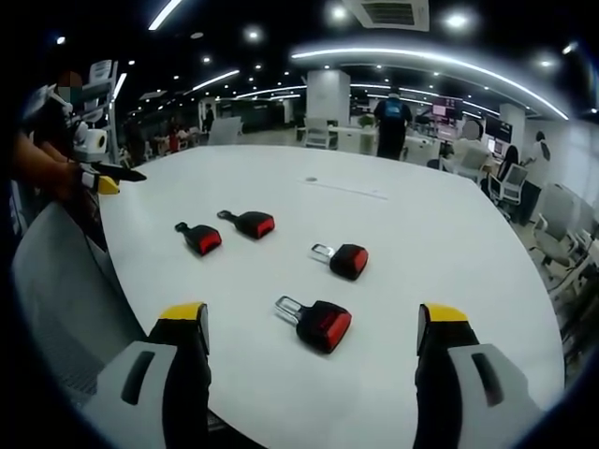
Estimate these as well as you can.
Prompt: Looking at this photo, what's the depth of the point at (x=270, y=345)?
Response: ~0.18m

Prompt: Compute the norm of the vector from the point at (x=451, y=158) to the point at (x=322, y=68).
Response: ~4.41m

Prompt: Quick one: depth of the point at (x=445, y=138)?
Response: ~2.74m

